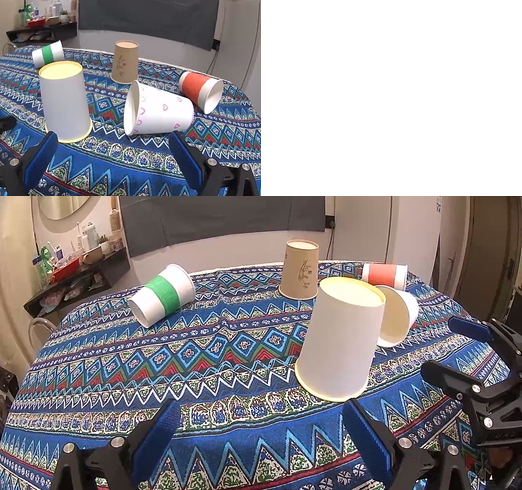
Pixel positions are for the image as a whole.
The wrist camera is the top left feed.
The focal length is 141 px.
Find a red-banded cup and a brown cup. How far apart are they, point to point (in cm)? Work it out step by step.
Red-banded cup: at (200, 88), depth: about 23.6 cm
Brown cup: at (125, 62), depth: about 29.6 cm
Gap across the image: about 15.5 cm
Depth gap = 29.6 - 23.6 = 6.0 cm
Distance = sqrt(gap across the image^2 + depth gap^2) = sqrt(15.5^2 + 6.0^2) = 16.6 cm
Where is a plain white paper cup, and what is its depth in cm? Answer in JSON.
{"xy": [65, 101], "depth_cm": 14.9}
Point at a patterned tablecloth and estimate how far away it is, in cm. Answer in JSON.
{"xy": [111, 160], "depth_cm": 15.9}
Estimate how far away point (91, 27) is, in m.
1.106
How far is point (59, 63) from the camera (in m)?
0.172
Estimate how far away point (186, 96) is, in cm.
29.2
